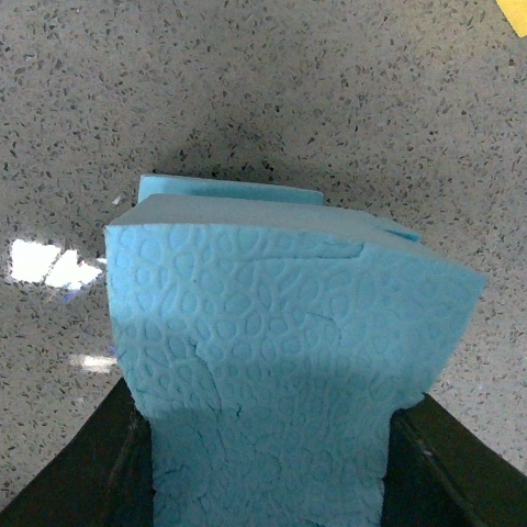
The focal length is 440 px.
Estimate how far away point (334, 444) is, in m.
0.075
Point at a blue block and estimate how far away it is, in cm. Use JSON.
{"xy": [277, 326], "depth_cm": 7.0}
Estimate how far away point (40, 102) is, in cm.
17.9
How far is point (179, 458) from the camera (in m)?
0.076
